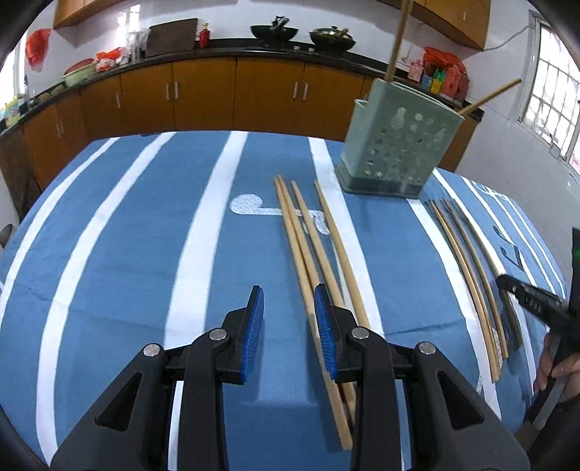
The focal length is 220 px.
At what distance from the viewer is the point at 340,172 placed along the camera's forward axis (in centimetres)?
28.0

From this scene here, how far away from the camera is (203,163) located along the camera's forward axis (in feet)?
0.877

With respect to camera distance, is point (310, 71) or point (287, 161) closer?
point (287, 161)

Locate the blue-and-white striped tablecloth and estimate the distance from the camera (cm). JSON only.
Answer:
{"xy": [145, 254], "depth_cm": 16.4}

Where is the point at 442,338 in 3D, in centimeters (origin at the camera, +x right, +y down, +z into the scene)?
(13.4, 9.1, 14.7)

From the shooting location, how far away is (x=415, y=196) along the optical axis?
0.286 m

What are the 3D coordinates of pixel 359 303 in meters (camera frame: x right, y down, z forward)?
(0.054, 0.053, 0.162)

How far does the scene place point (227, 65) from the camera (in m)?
0.933

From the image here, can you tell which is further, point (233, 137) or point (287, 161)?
point (233, 137)

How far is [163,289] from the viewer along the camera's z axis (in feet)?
0.483

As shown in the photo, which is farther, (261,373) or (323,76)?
(323,76)

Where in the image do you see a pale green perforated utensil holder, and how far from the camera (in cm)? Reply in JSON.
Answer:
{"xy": [399, 145], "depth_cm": 21.9}

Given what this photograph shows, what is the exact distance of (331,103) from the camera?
1.175 metres

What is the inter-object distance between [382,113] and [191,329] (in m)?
0.251

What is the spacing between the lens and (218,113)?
1.150 metres

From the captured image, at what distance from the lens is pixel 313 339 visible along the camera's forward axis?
141mm

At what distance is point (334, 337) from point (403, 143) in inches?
9.01

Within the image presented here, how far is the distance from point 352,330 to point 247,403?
0.085 meters

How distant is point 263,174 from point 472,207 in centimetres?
38.8
